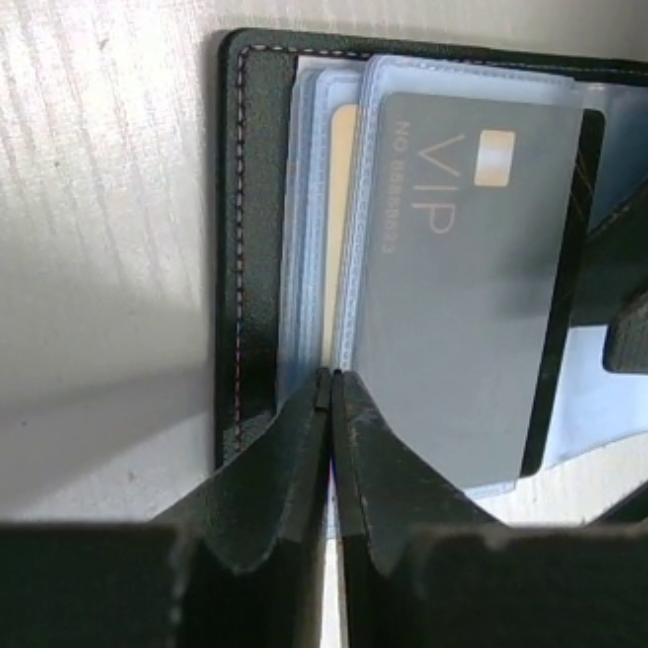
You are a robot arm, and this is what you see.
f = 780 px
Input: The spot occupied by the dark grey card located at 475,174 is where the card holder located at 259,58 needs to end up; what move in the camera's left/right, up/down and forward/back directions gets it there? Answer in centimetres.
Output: right by 3.9 centimetres; down by 1.6 centimetres; forward by 2.0 centimetres
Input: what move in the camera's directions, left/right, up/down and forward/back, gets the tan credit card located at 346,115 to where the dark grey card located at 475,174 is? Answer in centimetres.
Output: right by 2.5 centimetres; down by 0.8 centimetres; forward by 1.5 centimetres
